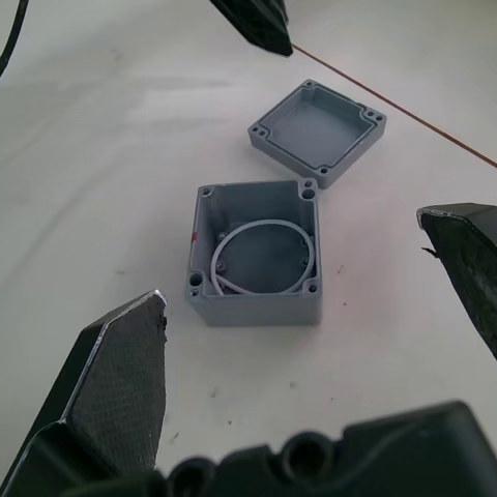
In this image, is the grey box at <317, 132> narrower than 150 mm?
yes

